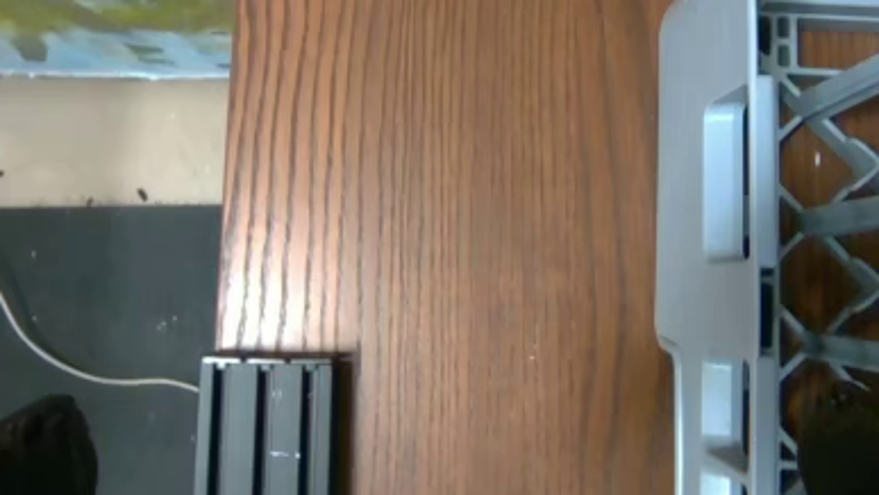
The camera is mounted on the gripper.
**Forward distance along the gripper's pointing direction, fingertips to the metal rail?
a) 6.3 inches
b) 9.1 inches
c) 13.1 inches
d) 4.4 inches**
a

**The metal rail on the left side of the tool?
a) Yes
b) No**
a

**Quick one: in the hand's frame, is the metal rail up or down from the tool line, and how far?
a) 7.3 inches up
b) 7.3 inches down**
b

